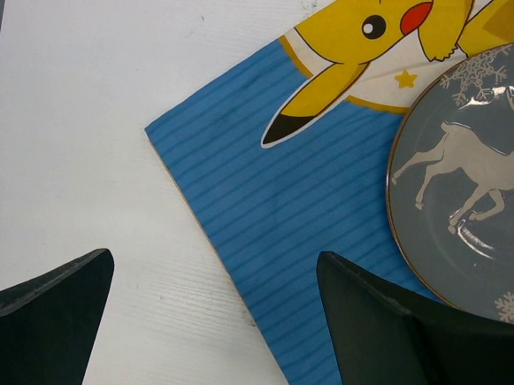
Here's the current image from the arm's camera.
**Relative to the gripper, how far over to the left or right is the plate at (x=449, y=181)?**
179 millimetres to the right or so.

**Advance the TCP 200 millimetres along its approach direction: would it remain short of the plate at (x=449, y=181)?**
no

